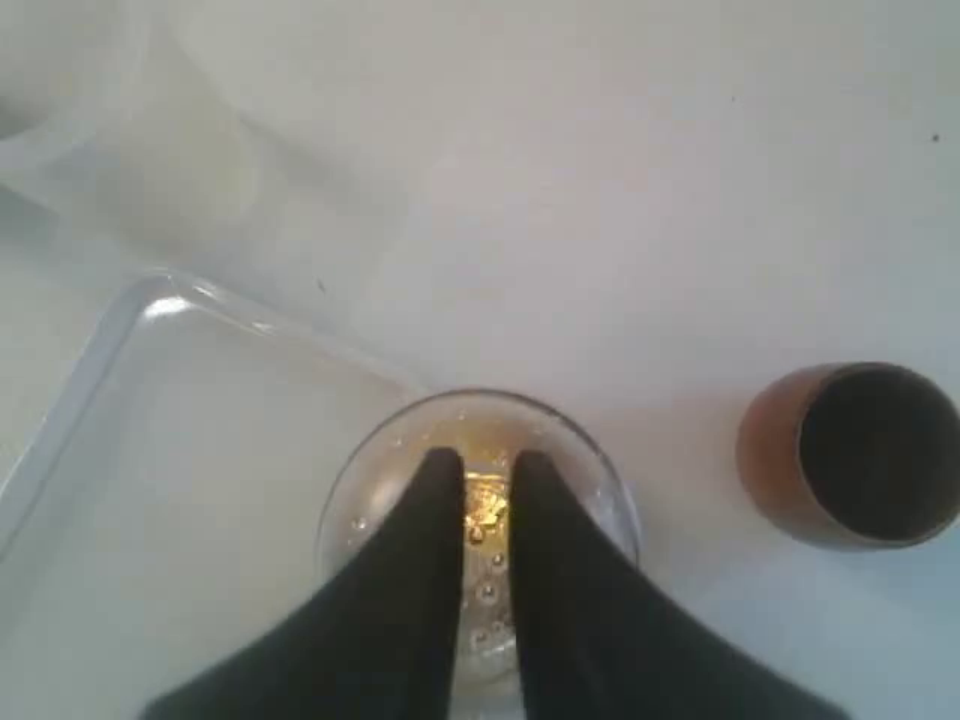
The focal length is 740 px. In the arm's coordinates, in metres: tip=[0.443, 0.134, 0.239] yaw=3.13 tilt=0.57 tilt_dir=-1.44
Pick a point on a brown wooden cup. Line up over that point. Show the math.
Brown wooden cup: pixel (848, 449)
Spot straight below the gripper: (507, 535)
Gap right in the picture ≈ 0.138 m
Gap up in the picture ≈ 0.032 m
Picture right, in the arm's axes = (cos(yaw), sin(yaw)) = (cos(3.13), sin(3.13)) = (-1.000, 0.012)
Picture up, in the arm's axes = (-sin(yaw), cos(yaw)) = (-0.012, -1.000)
Move = gap right · picture right + gap up · picture up = 0.138 · (-1.000, 0.012) + 0.032 · (-0.012, -1.000) = (-0.138, -0.030) m
New position = tip + move = (0.443, 0.134) + (-0.138, -0.030) = (0.305, 0.104) m
Distance to move = √((-0.138)² + (-0.030)²) = 0.141 m
Lined up already (within 0.02 m)? 0.141 ≥ 0.02, so no
